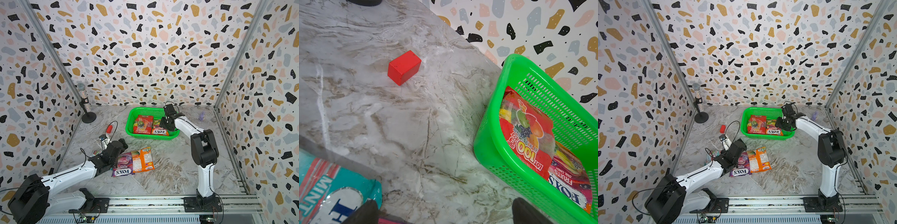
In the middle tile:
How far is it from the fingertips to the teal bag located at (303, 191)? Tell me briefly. About 13.3 cm from the teal bag located at (303, 191).
